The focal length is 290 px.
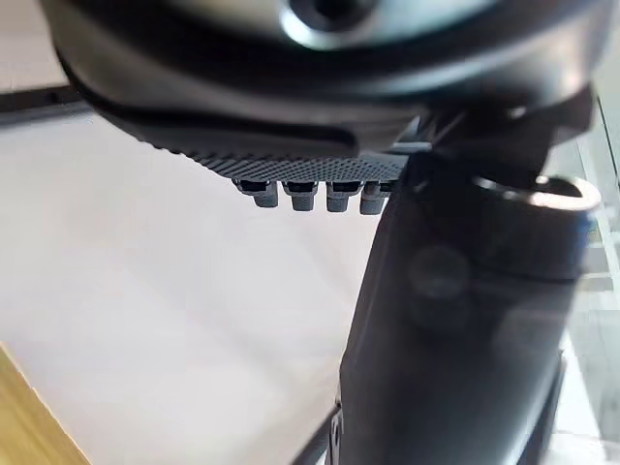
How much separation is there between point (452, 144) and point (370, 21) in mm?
25

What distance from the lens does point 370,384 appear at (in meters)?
0.063

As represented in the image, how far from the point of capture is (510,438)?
0.045 metres

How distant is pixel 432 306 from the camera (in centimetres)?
5.3

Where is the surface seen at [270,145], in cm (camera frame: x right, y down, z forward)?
(-1.0, -1.9, 5.5)

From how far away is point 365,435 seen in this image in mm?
66

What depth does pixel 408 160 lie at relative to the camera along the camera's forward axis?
0.060 metres

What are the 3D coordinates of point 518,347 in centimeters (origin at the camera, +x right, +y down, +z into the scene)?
(3.2, 1.6, 4.7)

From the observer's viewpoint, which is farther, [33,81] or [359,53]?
[33,81]

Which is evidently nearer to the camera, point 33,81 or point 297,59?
point 297,59

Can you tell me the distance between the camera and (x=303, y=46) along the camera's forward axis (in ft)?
0.135

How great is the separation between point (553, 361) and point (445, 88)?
4.6 centimetres

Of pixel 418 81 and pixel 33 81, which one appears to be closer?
pixel 418 81

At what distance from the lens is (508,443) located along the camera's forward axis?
0.045 m

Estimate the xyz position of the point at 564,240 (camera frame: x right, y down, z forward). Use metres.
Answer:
(0.040, -0.001, 0.047)

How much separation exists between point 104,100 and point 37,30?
1.390 feet

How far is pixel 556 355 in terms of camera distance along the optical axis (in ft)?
0.168

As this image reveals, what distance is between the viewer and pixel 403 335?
0.055 metres

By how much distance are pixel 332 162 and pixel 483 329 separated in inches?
1.86

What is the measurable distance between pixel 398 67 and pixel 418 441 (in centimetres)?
6.6
